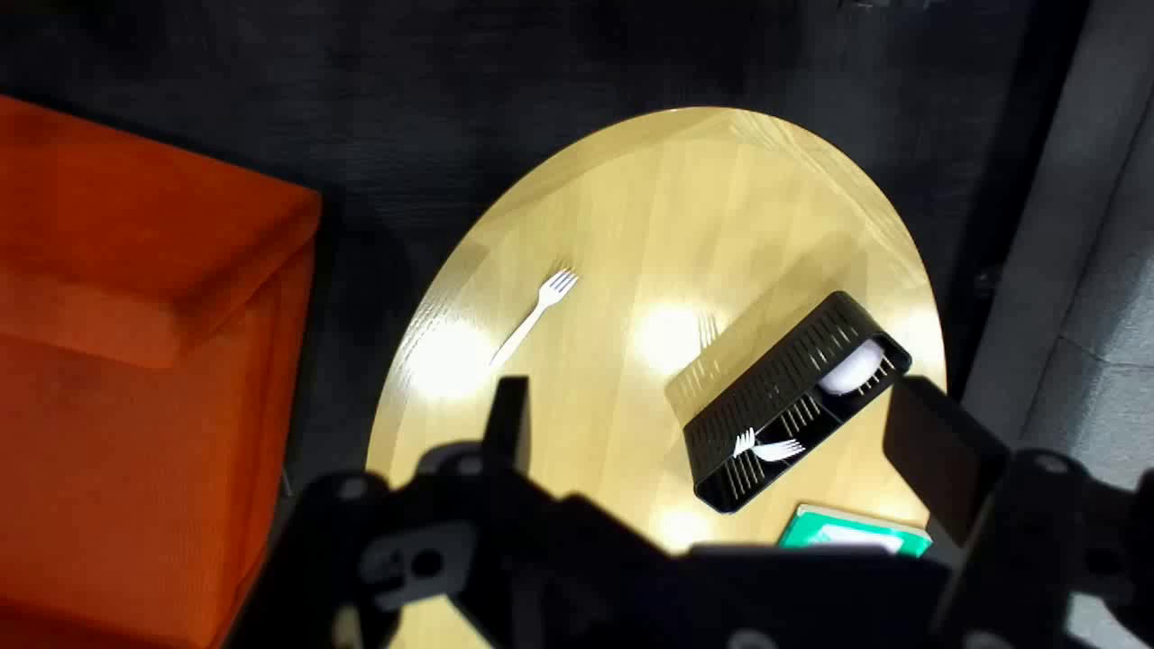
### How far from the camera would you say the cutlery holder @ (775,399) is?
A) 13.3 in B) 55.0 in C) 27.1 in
C

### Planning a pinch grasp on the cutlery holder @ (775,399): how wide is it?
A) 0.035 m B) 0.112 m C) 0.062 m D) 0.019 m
B

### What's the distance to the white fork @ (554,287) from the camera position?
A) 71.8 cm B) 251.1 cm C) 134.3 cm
A

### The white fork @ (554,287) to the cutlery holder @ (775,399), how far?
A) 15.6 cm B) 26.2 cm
B

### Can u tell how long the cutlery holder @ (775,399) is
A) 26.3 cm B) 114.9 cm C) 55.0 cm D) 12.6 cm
A

